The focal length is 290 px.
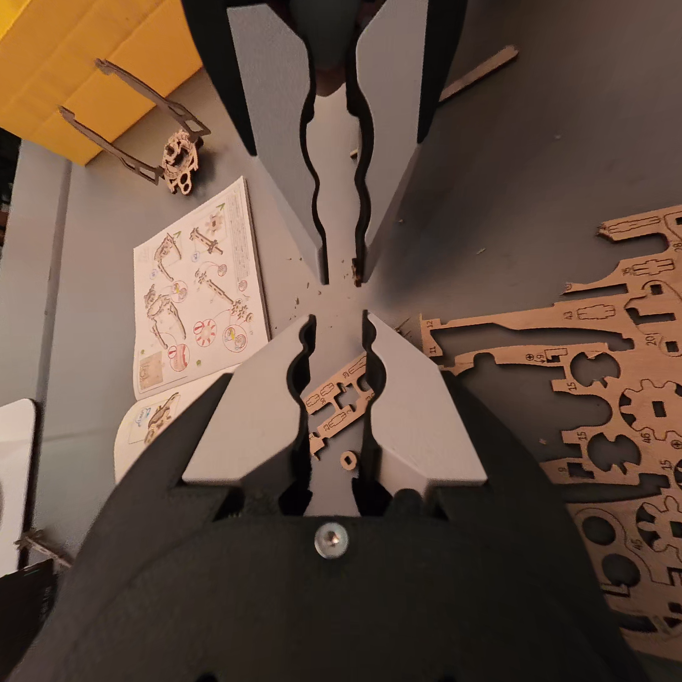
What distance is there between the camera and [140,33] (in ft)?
0.849

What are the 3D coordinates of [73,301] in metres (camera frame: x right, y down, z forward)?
(-0.299, -0.044, 0.320)

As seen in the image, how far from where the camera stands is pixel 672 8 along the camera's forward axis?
0.134 metres

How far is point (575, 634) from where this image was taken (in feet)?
0.132

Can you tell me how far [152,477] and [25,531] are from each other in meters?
0.373

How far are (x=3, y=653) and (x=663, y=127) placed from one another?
0.515 metres

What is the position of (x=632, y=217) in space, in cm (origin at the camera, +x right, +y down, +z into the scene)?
(12.7, -5.4, 12.5)

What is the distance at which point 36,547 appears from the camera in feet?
0.818

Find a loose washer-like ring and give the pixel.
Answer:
[348,460]

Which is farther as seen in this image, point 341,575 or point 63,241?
point 63,241

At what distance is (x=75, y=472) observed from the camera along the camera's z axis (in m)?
0.261

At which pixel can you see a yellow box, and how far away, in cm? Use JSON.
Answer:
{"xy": [74, 55], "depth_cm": 26.3}

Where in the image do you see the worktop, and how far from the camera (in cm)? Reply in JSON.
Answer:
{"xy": [517, 177], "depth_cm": 15.1}

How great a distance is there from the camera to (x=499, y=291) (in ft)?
0.473

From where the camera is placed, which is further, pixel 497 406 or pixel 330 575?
pixel 497 406

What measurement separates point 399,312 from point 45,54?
1.298ft

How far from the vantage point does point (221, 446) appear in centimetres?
7.1

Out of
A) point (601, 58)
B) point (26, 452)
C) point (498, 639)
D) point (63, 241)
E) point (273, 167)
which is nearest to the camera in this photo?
point (498, 639)

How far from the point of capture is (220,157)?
25.7 cm

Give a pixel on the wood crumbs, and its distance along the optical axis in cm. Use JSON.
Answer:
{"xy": [306, 295], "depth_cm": 19.3}

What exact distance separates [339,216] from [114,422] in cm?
25.9

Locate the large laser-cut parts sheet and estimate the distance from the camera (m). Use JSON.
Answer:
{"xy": [575, 369], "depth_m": 0.126}
